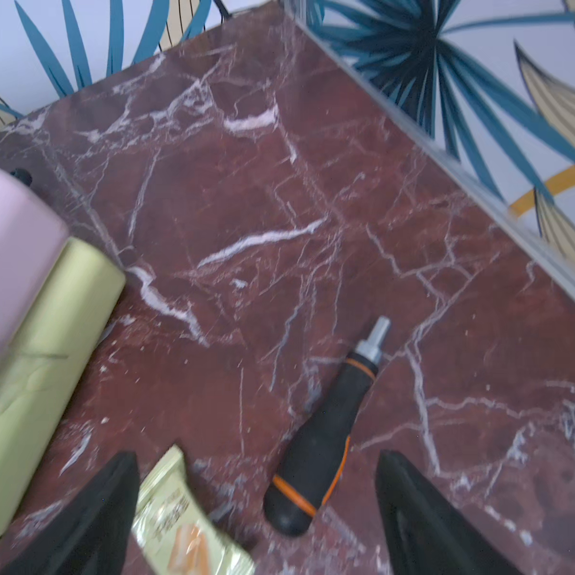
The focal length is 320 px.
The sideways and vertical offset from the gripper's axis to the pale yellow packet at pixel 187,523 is 4.6 cm left and 13.9 cm down.
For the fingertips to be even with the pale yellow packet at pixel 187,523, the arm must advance 6.1 cm.
